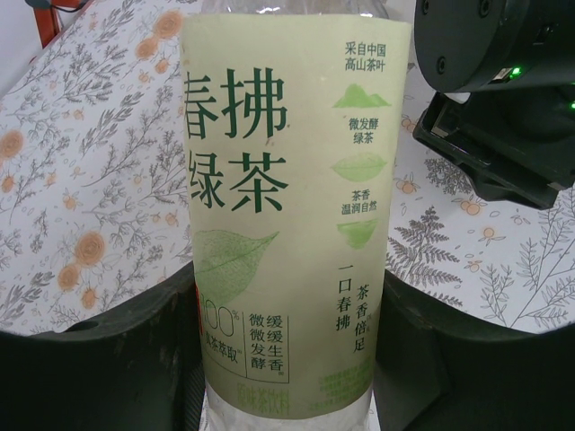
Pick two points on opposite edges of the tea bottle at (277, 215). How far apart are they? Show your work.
Real span ≈ 5.0 cm
Edges: (190, 215), (389, 215)
Span in the image = 389 − 190 = 199 px
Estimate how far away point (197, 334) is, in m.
0.105
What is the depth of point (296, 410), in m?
0.091
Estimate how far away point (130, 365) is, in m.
0.064
